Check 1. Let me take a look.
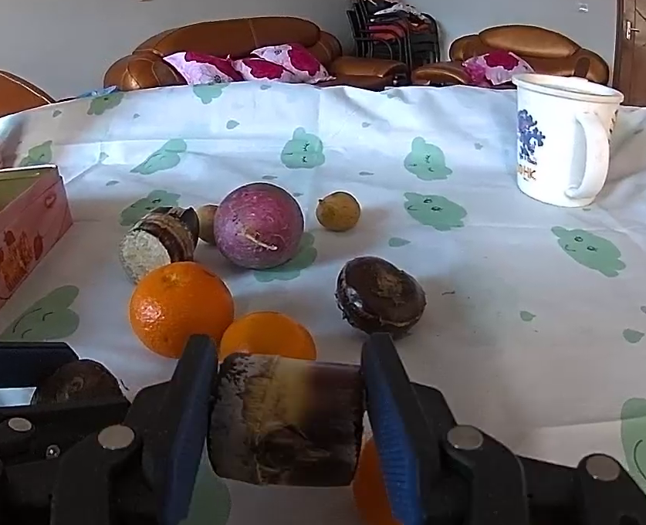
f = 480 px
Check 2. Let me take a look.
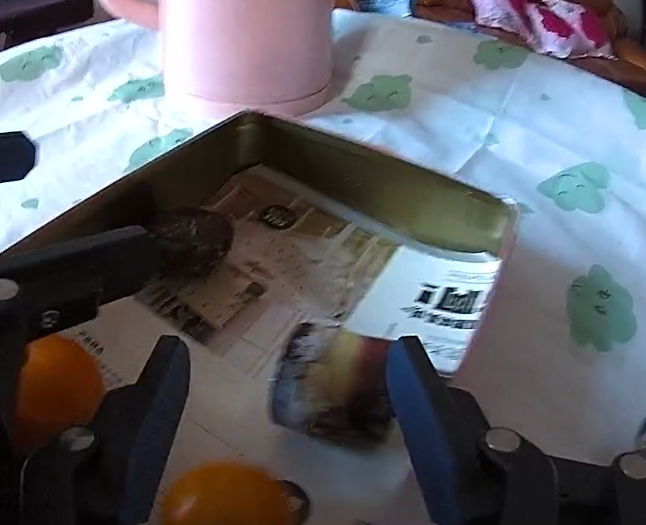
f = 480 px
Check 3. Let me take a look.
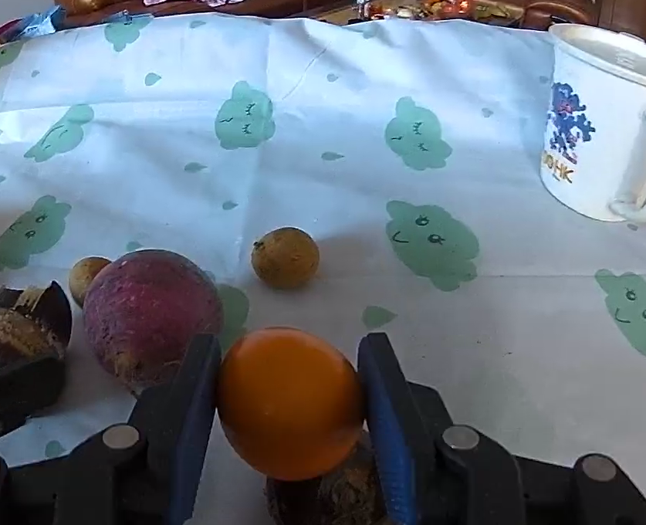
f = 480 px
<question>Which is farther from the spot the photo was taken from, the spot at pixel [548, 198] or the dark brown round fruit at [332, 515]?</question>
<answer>spot at pixel [548, 198]</answer>
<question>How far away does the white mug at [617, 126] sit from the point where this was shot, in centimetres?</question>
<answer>21</answer>
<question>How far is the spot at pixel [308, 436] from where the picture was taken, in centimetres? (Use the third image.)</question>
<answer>10</answer>
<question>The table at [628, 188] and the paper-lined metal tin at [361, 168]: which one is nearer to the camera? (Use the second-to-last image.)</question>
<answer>paper-lined metal tin</answer>
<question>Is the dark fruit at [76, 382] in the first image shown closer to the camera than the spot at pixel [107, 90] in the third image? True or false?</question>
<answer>True</answer>
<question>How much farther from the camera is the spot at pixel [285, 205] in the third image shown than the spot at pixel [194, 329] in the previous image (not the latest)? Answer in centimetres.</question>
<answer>7</answer>
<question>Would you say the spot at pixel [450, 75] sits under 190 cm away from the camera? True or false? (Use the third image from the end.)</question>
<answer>False</answer>
